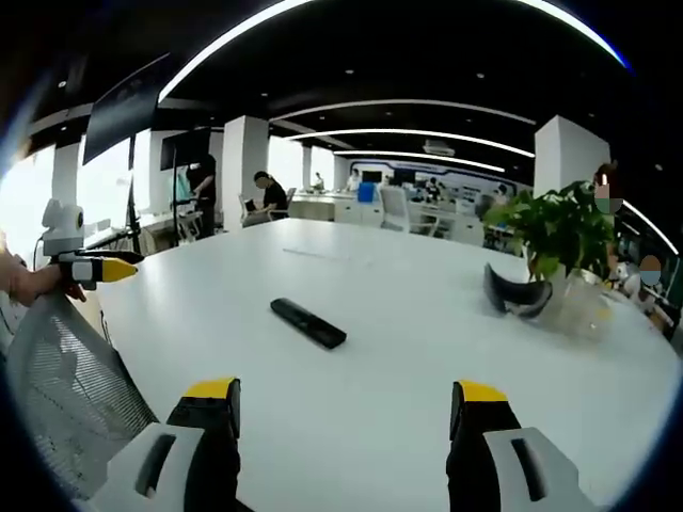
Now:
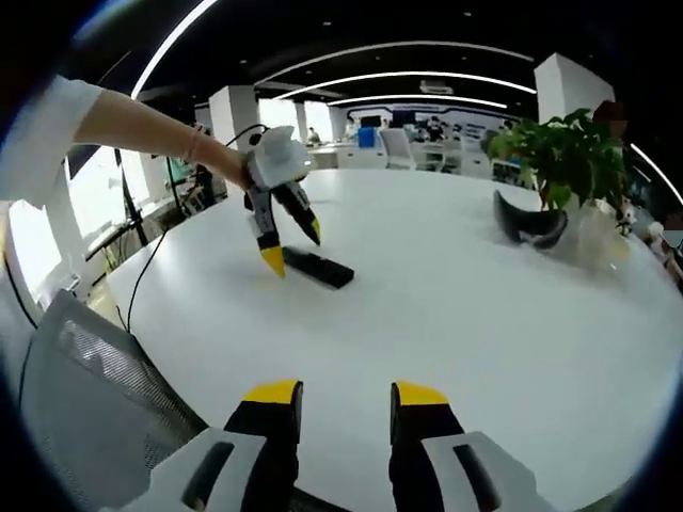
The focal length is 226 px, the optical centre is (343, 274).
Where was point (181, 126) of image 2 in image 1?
moved
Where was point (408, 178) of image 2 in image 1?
[402, 242]
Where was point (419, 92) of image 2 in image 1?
[422, 151]
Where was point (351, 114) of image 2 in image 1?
[355, 166]
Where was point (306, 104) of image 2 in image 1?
[314, 149]
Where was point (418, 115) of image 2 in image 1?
[418, 175]
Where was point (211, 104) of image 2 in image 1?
[226, 130]
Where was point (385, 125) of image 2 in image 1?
[386, 181]
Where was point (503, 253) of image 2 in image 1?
[489, 322]
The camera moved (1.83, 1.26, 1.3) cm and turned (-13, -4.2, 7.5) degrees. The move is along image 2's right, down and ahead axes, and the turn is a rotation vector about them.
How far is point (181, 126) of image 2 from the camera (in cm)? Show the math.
In image 1: it moved, so can't triangulate
Depth ~ 19.4 cm
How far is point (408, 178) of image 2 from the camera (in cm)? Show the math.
In image 1: (402, 242)
Lens distortion: too large to triangulate
Depth ~ 82.1 cm
